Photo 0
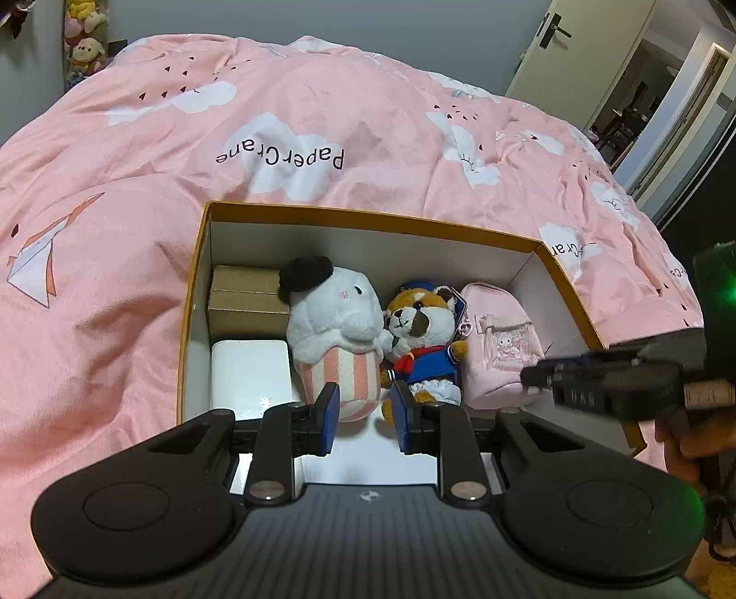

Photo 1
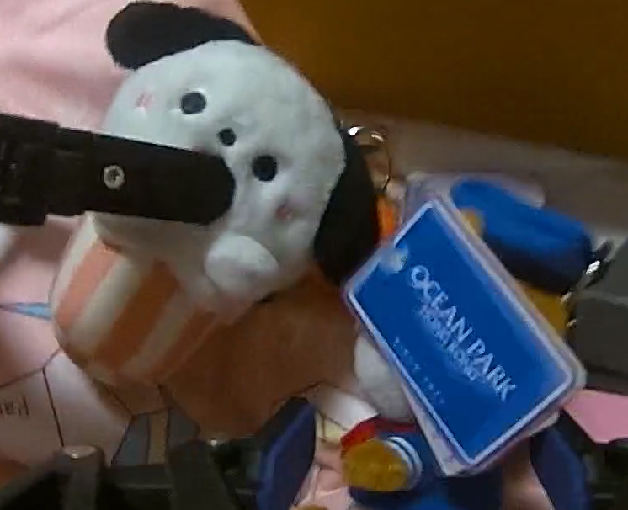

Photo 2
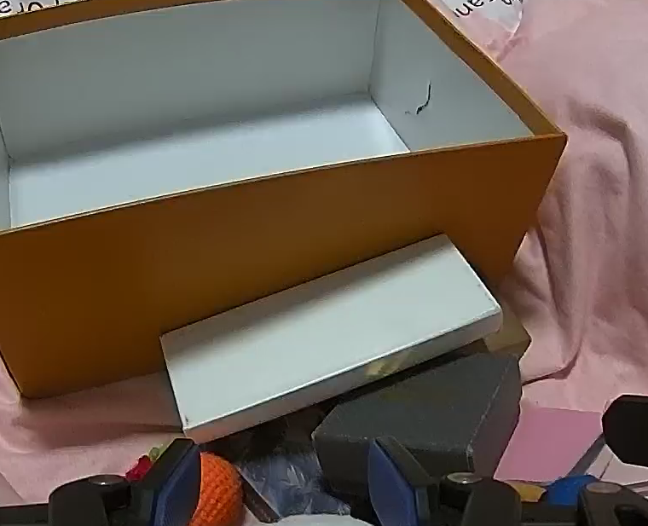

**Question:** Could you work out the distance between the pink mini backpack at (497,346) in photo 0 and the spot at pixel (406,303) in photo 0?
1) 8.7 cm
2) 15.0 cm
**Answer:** 1

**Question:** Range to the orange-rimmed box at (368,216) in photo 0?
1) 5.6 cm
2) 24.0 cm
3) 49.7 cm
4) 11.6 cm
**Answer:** 2

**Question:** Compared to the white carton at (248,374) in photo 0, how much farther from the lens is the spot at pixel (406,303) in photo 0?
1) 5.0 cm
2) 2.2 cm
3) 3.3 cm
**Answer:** 1

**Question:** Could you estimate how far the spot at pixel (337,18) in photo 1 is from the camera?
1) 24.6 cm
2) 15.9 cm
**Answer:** 1

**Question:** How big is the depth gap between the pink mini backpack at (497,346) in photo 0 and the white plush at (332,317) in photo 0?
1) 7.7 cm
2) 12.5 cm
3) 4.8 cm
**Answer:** 3

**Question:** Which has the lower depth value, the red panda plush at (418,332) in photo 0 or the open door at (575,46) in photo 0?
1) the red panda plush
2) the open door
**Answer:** 1

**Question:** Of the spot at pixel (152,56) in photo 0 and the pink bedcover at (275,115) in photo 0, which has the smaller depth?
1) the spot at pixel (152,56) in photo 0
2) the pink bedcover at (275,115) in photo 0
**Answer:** 2

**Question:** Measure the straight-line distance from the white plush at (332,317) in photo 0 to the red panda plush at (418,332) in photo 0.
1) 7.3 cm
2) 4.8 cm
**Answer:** 1

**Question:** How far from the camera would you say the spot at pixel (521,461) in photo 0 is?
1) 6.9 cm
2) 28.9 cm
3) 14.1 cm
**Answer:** 1

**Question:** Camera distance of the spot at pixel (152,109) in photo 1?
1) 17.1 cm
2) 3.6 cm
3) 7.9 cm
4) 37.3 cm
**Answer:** 1

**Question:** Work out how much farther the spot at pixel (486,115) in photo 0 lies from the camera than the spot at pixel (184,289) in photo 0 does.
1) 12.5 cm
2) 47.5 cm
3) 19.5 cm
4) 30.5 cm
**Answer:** 2

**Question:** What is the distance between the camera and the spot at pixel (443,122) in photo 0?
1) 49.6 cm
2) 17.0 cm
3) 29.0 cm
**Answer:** 1

